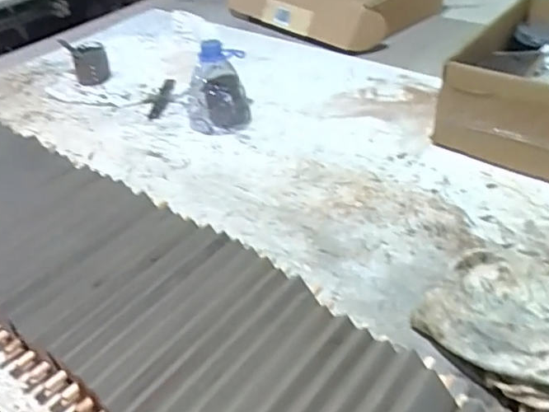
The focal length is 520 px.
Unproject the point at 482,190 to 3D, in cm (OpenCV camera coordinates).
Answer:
(26.3, -1.8, 66.8)

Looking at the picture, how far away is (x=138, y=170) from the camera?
77.6cm

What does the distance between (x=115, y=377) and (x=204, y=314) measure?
95mm

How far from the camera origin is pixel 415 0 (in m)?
1.025

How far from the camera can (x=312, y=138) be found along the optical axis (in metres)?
0.793

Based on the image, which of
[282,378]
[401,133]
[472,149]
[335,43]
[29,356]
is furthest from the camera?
[335,43]

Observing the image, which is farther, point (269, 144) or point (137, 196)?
point (269, 144)

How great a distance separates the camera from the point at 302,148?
0.776m

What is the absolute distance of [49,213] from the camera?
0.619 m

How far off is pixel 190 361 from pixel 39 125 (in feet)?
2.241

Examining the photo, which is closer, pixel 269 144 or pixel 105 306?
pixel 105 306

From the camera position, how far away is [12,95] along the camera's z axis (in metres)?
1.064

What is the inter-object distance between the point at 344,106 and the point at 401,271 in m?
0.375

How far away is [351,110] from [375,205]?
0.803 ft

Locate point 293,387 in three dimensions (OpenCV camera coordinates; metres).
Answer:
(0.015, 0.143, 0.399)

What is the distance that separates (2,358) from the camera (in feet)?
1.652

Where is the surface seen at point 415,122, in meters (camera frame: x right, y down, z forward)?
(0.216, -0.127, 0.811)

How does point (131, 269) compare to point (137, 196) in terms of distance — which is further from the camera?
point (137, 196)

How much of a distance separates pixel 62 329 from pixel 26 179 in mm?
314

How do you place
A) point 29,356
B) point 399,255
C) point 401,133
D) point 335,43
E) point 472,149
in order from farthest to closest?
point 335,43, point 401,133, point 472,149, point 399,255, point 29,356

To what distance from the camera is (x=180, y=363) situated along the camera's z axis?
41.8 cm

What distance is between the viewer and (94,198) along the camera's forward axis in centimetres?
63.0

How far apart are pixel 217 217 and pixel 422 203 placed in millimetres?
261
